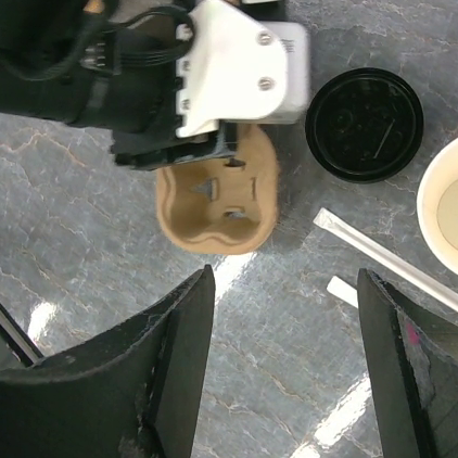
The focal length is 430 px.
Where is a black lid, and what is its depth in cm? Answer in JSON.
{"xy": [364, 121], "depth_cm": 34.2}
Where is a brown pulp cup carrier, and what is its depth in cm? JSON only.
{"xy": [226, 219], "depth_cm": 37.0}
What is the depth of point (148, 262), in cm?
41.1
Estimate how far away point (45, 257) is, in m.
0.447
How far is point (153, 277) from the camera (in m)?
0.409
